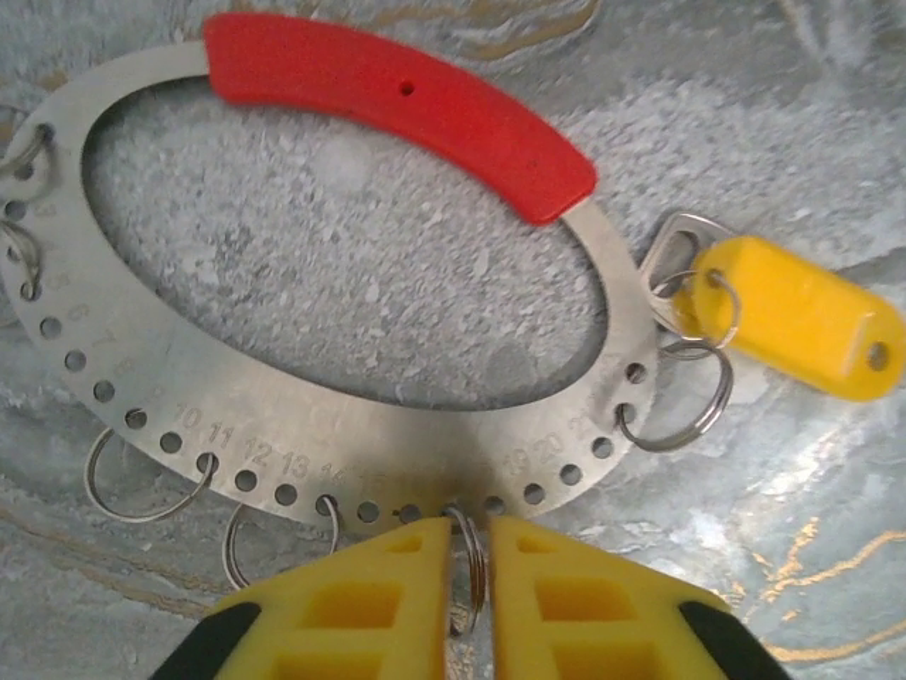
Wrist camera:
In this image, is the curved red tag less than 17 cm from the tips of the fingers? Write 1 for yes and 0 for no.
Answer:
1
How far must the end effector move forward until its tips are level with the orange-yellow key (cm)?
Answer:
Something like 3 cm.
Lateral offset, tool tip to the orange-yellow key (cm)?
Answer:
6 cm right, more or less.
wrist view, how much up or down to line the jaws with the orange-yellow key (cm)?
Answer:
Offset is 3 cm up.
